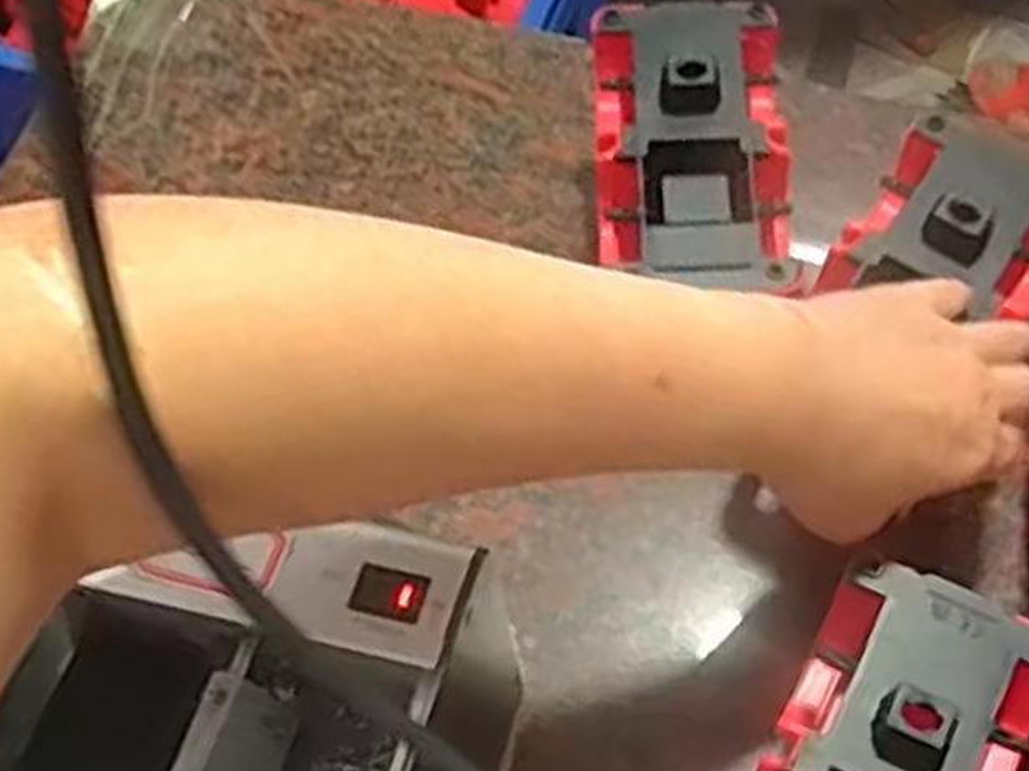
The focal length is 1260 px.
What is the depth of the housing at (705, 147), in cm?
52.5
